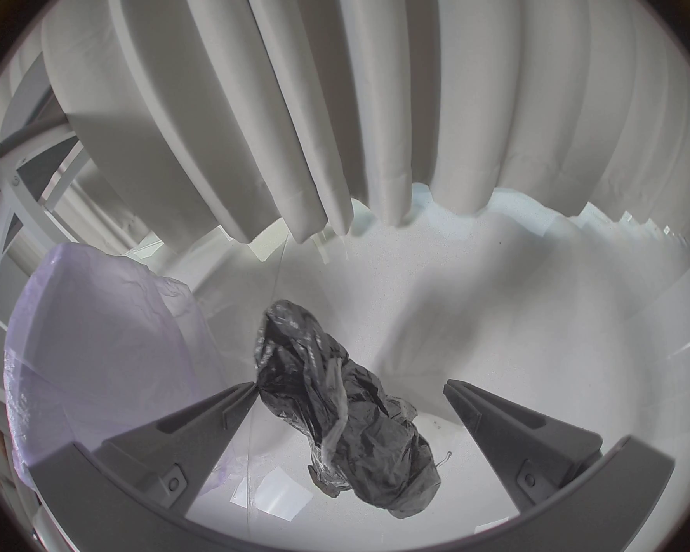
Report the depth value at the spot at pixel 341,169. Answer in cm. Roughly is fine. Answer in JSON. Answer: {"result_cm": 24}
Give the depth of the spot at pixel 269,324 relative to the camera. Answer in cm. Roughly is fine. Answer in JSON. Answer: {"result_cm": 8}
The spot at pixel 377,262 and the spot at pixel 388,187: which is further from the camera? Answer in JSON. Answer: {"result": "spot at pixel 377,262"}
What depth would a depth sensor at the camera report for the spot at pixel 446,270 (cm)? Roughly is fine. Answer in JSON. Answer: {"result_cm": 28}
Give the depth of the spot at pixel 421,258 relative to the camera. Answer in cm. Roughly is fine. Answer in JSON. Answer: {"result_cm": 30}
